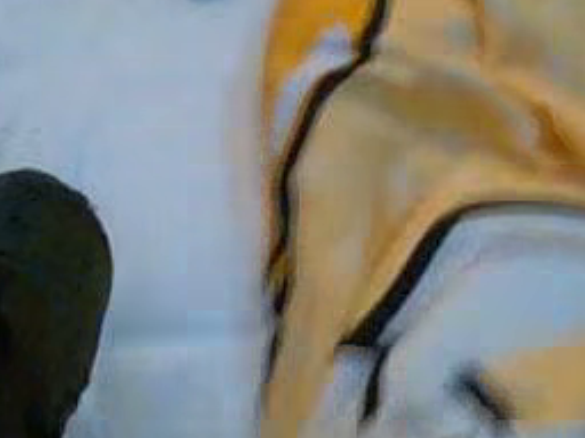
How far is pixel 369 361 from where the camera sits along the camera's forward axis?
221 mm

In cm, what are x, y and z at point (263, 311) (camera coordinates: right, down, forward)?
(-0.9, 3.1, 30.9)

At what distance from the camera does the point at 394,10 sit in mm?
305

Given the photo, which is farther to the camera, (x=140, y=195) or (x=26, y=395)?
(x=140, y=195)

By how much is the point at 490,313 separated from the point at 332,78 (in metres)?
0.105

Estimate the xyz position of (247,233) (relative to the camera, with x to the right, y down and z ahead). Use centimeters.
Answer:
(-1.6, 0.5, 33.6)

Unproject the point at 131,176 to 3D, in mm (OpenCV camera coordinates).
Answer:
(-64, -17, 371)

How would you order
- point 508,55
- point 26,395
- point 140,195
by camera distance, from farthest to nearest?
point 140,195 > point 508,55 > point 26,395

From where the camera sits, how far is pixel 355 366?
0.729 ft

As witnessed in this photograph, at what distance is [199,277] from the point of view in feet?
1.075

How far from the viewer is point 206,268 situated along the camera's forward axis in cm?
32.9

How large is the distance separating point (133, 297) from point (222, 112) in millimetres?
91

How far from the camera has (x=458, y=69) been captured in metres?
0.286

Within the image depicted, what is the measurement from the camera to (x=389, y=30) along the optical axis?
299mm

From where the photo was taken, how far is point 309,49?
1.002 ft

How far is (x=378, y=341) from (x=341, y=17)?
0.427ft

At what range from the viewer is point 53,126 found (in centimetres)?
40.6

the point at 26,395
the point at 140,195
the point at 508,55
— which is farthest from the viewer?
the point at 140,195

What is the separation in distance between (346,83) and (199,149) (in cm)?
10.0

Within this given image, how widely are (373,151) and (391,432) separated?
0.320 feet

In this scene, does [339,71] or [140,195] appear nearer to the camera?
[339,71]

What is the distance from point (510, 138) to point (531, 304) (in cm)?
6.7

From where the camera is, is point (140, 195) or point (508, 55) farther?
point (140, 195)
